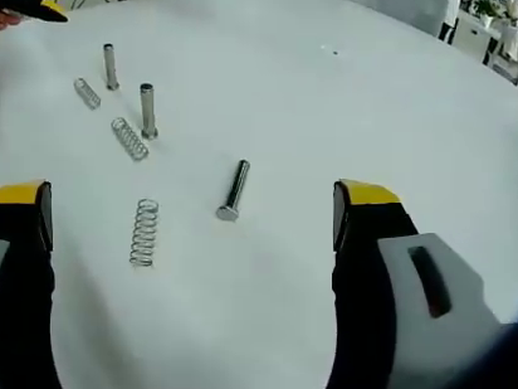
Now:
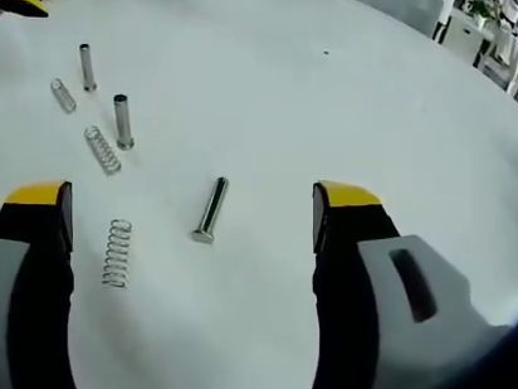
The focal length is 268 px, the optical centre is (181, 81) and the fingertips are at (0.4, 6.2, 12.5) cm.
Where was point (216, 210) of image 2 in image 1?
[239, 190]
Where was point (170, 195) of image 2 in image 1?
[194, 179]
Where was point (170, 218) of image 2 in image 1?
[195, 198]
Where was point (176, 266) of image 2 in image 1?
[202, 242]
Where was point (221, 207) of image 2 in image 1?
[243, 187]
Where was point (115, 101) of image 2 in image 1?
[141, 89]
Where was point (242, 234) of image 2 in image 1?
[264, 214]
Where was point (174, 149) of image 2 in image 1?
[196, 138]
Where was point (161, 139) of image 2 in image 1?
[183, 130]
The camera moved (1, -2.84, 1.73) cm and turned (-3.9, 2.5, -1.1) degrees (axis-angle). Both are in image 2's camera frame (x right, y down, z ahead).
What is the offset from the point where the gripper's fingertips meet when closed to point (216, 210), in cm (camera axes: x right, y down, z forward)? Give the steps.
In image 1: (239, 190)
Lens distortion: too large to triangulate
Estimated depth ≈ 20.4 cm
Right of the camera ≈ 3.0 cm
Down from the camera ≈ 10.9 cm
From the fingertips = (right, down, depth) - fingertips = (3.0, 10.9, 20.4) - (0.4, 6.2, 12.5) = (2.6, 4.7, 7.9) cm
If I closed now, would that point be between the fingertips? no
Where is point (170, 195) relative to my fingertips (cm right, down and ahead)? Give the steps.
In image 1: (194, 179)
Lens distortion: too large to triangulate
Estimated depth ≈ 22.1 cm
Right of the camera ≈ -1.0 cm
Down from the camera ≈ 10.1 cm
From the fingertips = (right, down, depth) - fingertips = (-1.0, 10.1, 22.1) - (0.4, 6.2, 12.5) = (-1.4, 3.9, 9.6) cm
If I closed now, would that point be between the fingertips? no
